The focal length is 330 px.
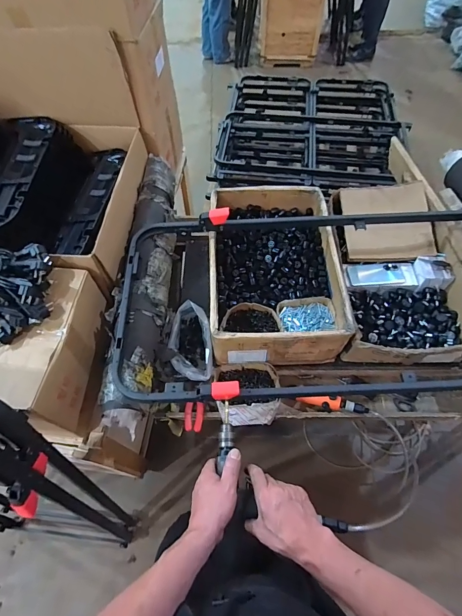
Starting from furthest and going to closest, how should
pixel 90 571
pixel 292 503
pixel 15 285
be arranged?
pixel 90 571
pixel 15 285
pixel 292 503

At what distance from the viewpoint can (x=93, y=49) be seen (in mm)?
917

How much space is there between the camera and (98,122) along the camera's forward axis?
110.9cm

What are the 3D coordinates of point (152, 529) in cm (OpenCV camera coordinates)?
(-31.0, 86.9, 131.3)

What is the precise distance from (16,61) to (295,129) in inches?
64.51

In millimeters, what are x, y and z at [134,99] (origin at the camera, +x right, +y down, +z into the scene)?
(-293, -631, 1012)

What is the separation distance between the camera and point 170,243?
971 mm

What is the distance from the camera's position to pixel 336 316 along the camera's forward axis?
0.929 meters

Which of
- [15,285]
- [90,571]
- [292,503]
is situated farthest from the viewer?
[90,571]

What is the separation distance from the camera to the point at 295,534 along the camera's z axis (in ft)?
1.672

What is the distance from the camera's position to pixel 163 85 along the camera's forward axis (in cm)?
114.5

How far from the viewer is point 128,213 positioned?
39.57 inches

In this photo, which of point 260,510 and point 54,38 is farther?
point 54,38

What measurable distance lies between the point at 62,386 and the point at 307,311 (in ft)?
2.148

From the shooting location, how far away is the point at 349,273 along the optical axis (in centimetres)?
100.9

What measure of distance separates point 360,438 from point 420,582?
1.974 ft

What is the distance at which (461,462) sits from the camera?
1408 mm

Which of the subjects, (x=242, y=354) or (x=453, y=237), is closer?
(x=242, y=354)

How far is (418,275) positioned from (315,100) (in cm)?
183.6

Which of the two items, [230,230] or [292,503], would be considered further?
[230,230]

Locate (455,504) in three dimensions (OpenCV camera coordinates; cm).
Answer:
(90.7, 79.3, 135.3)

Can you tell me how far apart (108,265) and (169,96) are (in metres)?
0.762

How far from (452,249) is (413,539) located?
4.068 ft
